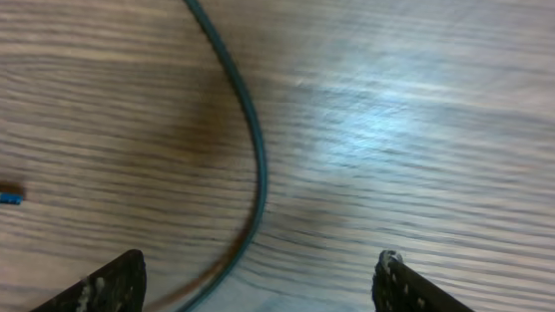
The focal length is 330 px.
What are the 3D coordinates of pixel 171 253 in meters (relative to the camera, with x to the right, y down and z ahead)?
(-0.048, 0.044, 0.144)

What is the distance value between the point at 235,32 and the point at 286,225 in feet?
0.281

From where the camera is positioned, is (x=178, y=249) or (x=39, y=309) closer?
(x=39, y=309)

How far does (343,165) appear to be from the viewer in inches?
5.52

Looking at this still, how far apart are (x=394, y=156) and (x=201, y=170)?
83mm

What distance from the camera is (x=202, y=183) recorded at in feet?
0.462

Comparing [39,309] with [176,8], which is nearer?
[39,309]

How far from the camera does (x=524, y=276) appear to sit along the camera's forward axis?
0.146 metres

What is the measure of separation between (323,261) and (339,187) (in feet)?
0.112

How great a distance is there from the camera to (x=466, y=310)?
0.212 ft

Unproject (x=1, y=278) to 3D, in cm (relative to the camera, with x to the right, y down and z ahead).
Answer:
(-12.9, 5.7, 14.4)

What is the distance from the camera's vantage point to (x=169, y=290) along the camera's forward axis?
14.6cm

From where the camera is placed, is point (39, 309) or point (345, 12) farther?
point (345, 12)

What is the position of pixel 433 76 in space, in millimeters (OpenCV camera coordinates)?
(65, -33, 136)

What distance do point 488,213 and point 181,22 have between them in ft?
0.507

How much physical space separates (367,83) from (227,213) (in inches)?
3.23

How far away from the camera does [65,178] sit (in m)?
0.140

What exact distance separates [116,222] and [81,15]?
0.298 feet

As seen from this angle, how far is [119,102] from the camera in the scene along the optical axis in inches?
5.38

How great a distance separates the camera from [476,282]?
0.146 metres

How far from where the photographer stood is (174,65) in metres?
0.135
